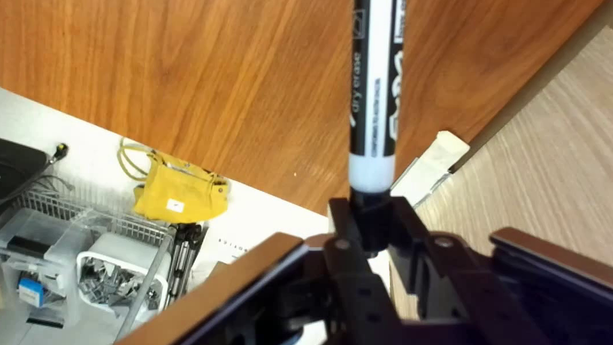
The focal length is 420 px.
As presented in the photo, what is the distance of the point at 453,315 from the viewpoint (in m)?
0.099

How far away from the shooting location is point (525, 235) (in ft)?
0.412

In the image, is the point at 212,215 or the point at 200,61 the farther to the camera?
the point at 212,215

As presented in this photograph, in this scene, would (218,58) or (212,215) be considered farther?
(212,215)

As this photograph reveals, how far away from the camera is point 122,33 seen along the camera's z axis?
10.78 inches

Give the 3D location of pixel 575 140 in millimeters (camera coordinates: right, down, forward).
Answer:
(141, -17, 223)

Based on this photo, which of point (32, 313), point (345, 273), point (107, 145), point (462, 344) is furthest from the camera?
point (32, 313)

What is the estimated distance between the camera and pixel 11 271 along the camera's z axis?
1.276m

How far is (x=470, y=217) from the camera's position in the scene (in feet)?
0.908

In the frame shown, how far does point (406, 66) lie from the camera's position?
262 millimetres

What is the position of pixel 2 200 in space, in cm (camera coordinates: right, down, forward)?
(-85.3, 8.0, 117.6)

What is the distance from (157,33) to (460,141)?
21.2 cm

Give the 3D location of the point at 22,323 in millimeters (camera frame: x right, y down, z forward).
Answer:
(-1020, 542, 1497)

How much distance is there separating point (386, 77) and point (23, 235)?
4.659 ft

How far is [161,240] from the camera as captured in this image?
4.427 feet

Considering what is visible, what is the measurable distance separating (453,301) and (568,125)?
179 mm

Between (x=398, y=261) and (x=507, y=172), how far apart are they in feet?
0.562

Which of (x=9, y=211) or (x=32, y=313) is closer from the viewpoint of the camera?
(x=9, y=211)

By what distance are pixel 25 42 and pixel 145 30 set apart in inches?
3.59

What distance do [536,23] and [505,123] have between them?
0.217ft

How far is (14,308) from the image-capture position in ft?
4.675

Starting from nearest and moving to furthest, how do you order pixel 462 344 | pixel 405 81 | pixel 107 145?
1. pixel 462 344
2. pixel 405 81
3. pixel 107 145

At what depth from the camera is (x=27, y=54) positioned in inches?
11.64
